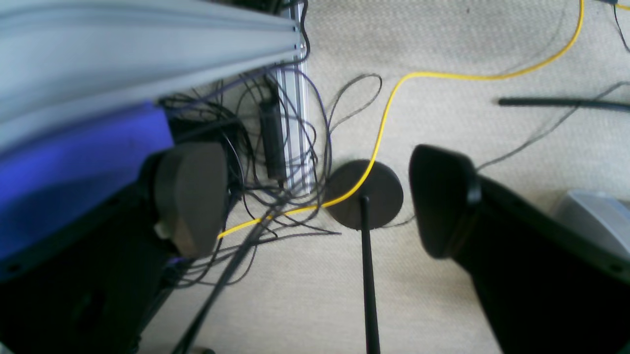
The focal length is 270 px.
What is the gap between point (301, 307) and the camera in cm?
108.1

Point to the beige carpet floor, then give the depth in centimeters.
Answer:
[467, 49], 57.1 centimeters

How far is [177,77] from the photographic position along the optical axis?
0.600ft

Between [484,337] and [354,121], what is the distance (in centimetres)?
99.0

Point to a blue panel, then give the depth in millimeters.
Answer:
(74, 172), 105 millimeters

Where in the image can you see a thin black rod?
(368,275)

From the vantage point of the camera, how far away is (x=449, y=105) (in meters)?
0.63

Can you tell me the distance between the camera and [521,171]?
0.68 metres

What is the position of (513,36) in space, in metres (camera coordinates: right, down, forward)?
(0.406, -0.289, 0.548)

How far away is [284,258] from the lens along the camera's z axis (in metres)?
0.96

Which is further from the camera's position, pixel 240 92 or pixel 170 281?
pixel 240 92

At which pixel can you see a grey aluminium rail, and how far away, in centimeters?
(123,44), 13.8 centimeters

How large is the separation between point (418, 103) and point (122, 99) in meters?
0.62

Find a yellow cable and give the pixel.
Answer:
[391, 97]

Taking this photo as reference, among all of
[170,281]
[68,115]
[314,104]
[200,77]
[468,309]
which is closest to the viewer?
[68,115]

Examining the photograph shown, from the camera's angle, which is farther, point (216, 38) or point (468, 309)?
point (468, 309)

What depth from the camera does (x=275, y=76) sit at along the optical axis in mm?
612

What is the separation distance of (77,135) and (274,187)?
651 millimetres

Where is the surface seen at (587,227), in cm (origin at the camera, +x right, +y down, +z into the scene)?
(61.6, 11.4, 60.3)

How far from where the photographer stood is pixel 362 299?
1.01m

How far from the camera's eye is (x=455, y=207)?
0.237 ft

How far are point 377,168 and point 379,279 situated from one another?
1.466 ft
